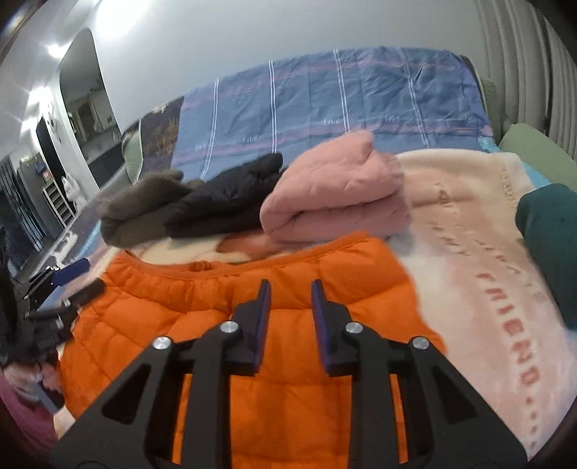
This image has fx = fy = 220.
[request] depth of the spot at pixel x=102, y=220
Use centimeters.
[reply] 41.5 cm
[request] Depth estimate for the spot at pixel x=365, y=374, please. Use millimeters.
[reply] 54 mm
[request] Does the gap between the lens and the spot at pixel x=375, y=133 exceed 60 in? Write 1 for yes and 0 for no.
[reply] 0
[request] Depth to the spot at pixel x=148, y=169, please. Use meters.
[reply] 1.174 m
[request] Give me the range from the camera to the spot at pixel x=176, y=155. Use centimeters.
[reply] 101.8 cm
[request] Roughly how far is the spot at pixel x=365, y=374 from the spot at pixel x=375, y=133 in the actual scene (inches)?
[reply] 34.4 in
